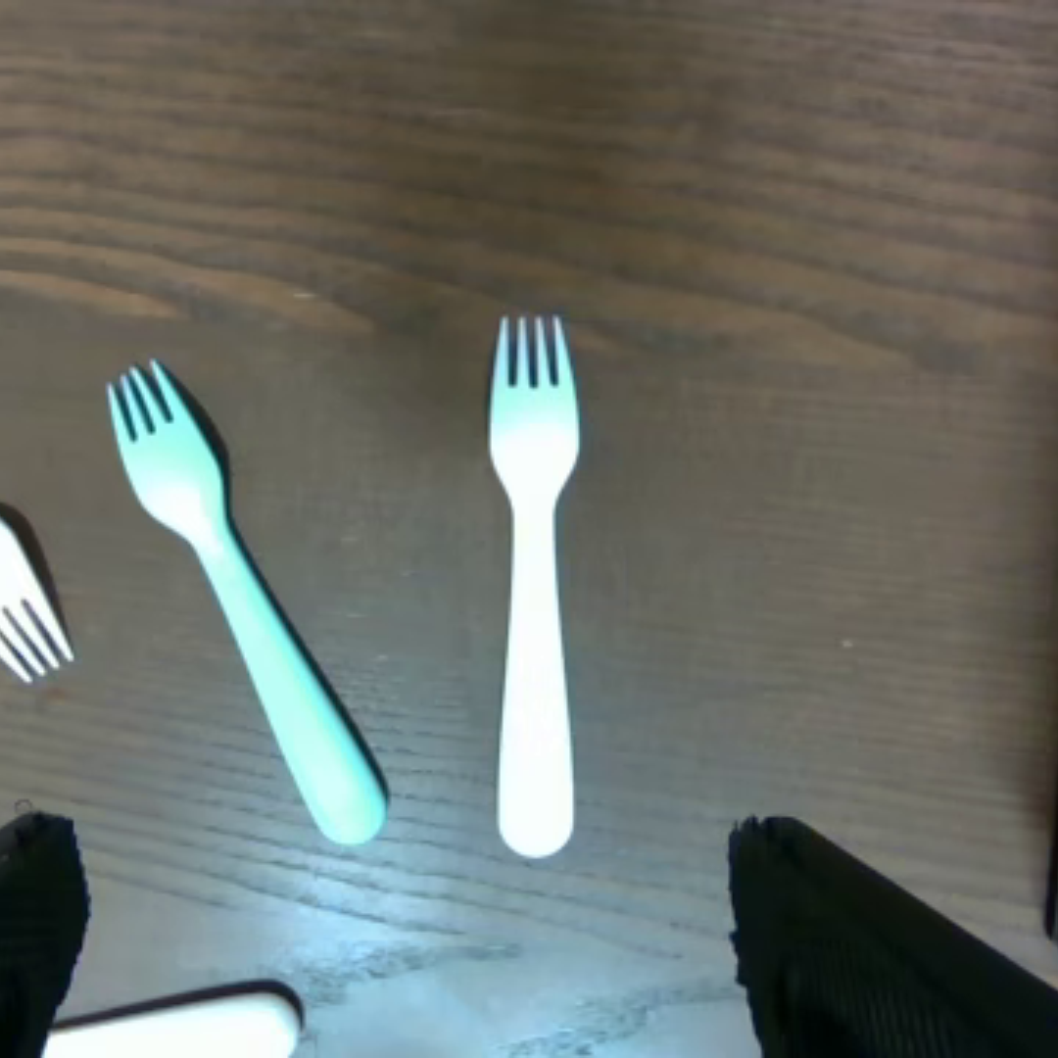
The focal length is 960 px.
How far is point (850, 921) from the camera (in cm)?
7.2
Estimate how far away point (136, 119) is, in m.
0.298
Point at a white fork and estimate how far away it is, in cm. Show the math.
Location: (536, 386)
Endpoints: (534, 321), (534, 856)
Size in the image = 856 - 321 = 535 px
Physical size ≈ 15.9 cm
Distance from the camera = focal length * physical size / size in the image = 960 * 15.9 / 535 = 28.5 cm
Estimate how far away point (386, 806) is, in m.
0.290
